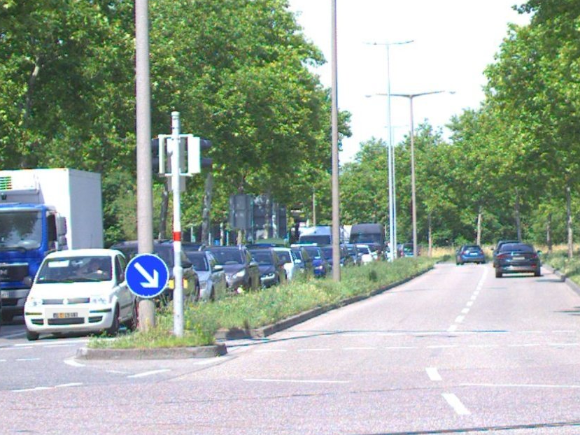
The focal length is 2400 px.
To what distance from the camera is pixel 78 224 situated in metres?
52.0

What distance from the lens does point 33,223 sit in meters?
52.3

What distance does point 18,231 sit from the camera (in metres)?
52.3

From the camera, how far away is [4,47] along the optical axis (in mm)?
56586

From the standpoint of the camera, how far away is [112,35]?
66.1 meters

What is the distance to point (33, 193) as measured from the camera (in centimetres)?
5248

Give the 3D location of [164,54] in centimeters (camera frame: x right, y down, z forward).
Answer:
(-355, -461, 6841)

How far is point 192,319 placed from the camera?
39.0 meters

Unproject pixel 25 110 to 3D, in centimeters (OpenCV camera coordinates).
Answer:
(-705, -282, 6446)

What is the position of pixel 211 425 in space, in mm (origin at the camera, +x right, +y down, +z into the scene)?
(-636, 1686, 19604)

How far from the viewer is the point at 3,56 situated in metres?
56.6

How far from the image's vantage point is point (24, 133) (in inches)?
2550
